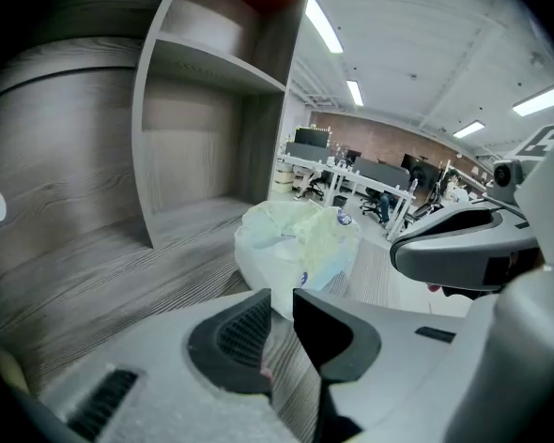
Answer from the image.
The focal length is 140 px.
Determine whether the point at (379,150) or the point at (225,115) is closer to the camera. The point at (225,115)
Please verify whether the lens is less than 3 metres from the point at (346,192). No
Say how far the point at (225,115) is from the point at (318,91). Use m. 4.49 metres
